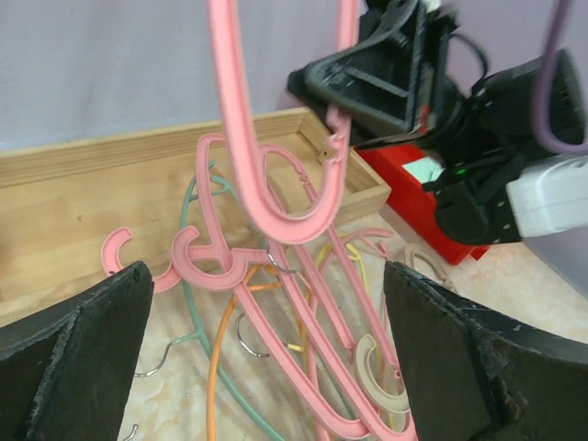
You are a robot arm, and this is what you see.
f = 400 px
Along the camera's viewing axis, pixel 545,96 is 285 millimeters out.
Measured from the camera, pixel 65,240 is 464 millimeters away.
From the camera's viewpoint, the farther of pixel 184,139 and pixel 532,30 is pixel 532,30.
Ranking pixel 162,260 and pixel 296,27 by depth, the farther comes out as pixel 296,27.
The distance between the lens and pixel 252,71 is 726 millimeters.
